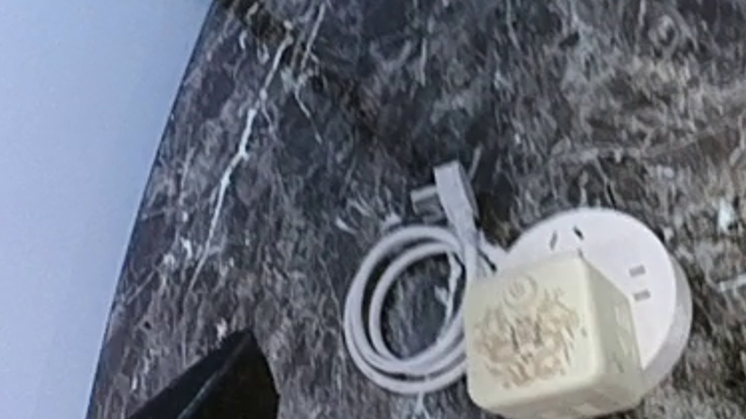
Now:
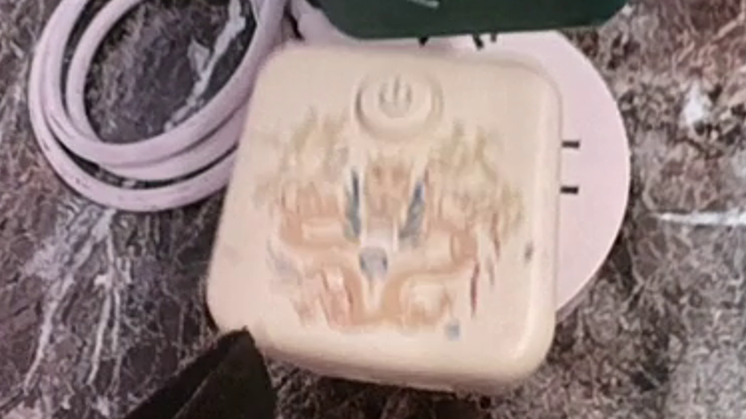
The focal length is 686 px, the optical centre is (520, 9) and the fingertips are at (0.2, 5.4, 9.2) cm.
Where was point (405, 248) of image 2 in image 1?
[537, 347]
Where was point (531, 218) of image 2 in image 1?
[583, 318]
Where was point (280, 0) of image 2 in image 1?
[473, 248]
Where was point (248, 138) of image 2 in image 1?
[465, 327]
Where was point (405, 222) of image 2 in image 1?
[535, 337]
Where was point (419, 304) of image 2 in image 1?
[547, 366]
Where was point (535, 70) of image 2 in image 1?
[574, 254]
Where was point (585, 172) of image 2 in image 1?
[652, 283]
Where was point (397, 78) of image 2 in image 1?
[514, 281]
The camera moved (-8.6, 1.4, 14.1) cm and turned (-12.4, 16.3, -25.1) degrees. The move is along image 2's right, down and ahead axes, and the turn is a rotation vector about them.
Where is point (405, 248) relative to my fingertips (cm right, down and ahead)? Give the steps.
Match in image 1: (537, 347)
Lens distortion: too large to triangulate
Estimated depth ~ 10.2 cm
Right of the camera ~ -1.8 cm
Down from the camera ~ 3.7 cm
Offset = (right, down, depth) - fingertips = (-1.8, 3.7, 10.2) - (0.2, 5.4, 9.2) = (-2.0, -1.7, 1.0) cm
Between the fingers? no
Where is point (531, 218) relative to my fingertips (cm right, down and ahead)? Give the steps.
Match in image 1: (583, 318)
Lens distortion: noticeable, but triangulation still works here
Corrected for the turn = (583, 318) rotated by (12.4, -16.3, 25.1) degrees = (291, 120)
Parallax in x = 291 - 531 = -240 px
Pixels from centre = 291 - 520 = -229 px
Depth = (focal length * move right - pixels from centre * move ahead) / parallax = (686 * (-8.6) - (-229) * 14.1) / (-240) = (-5899.6 - (-3228.9)) / (-240) = -2670.7 / (-240) = 11.1 cm
Right of the camera = (x - centre x) * depth / focal length = (531 - 520) * 11.1 / 686 = 0.2 cm
Down from the camera = (y - centre y) * depth / focal length = (218 - 9) * 11.1 / 686 = 3.4 cm
Offset = (right, down, depth) - fingertips = (0.2, 3.4, 11.1) - (0.2, 5.4, 9.2) = (0.0, -2.0, 1.9) cm
Between the fingers? no
